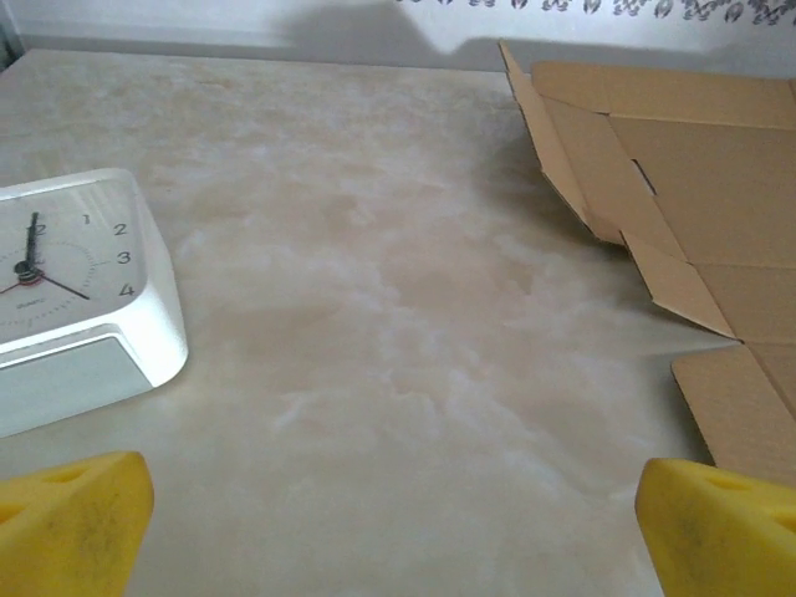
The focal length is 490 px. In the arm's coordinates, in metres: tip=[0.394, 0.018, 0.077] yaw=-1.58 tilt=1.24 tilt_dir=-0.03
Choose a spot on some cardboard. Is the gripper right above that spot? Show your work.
Cardboard: at (673, 162)
Spot straight below the gripper: (374, 581)
Offset right in the image ~ 0.182 m
Offset up in the image ~ 0.242 m
Image right, in the arm's axes = (cos(yaw), sin(yaw)) = (cos(-1.58), sin(-1.58)) = (-0.009, -1.000)
Image up, in the arm's axes = (-sin(yaw), cos(yaw)) = (1.000, -0.009)
Move = offset right * image right + offset up * image up = 0.182 * (-0.009, -1.000) + 0.242 * (1.000, -0.009) = (0.240, -0.184) m
Goal = tip + move = (0.394, 0.018) + (0.240, -0.184) = (0.634, -0.166) m
Length of the move = sqrt(0.240**2 + (-0.184)**2) = 0.302 m
Lined up (within 0.02 m)? 0.302 >= 0.02, so no
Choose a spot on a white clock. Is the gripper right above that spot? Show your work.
White clock: at (92, 332)
Spot straight below the gripper: (374, 581)
Offset right in the image ~ -0.090 m
Offset up in the image ~ 0.054 m
Image right, in the arm's axes = (cos(yaw), sin(yaw)) = (cos(-1.58), sin(-1.58)) = (-0.009, -1.000)
Image up, in the arm's axes = (-sin(yaw), cos(yaw)) = (1.000, -0.009)
Move = offset right * image right + offset up * image up = -0.090 * (-0.009, -1.000) + 0.054 * (1.000, -0.009) = (0.055, 0.090) m
Goal = tip + move = (0.394, 0.018) + (0.055, 0.090) = (0.449, 0.108) m
Length of the move = sqrt(0.055**2 + 0.090**2) = 0.105 m
Lined up (within 0.02 m)? 0.105 >= 0.02, so no
